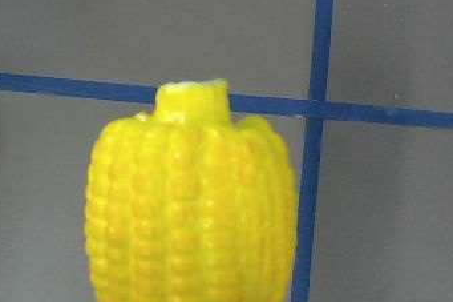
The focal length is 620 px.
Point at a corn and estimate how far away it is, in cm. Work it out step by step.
Pixel: (190, 189)
Edge pixels: (90, 271), (290, 271)
Span in the image = 290 − 90 = 200 px
Real span ≈ 4.4 cm
Distance = focal length × real span ÷ span in the image = 620 × 4.4 ÷ 200 = 13.6 cm
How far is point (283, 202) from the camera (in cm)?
13.4
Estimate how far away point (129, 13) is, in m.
0.352
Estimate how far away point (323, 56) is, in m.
0.351
